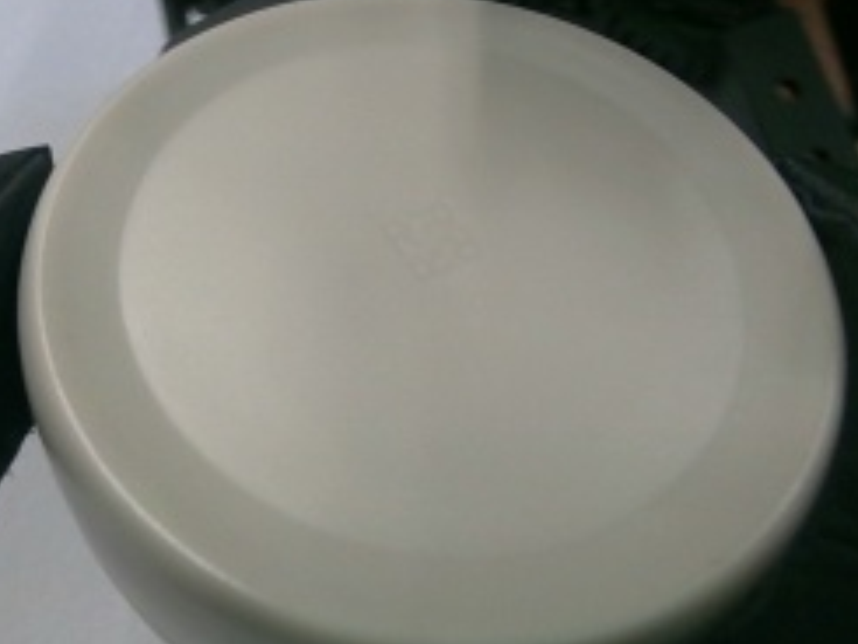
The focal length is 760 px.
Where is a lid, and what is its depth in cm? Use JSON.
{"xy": [436, 365], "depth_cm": 7.3}
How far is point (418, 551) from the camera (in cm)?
6.4
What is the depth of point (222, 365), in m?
0.072
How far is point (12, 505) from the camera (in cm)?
21.3
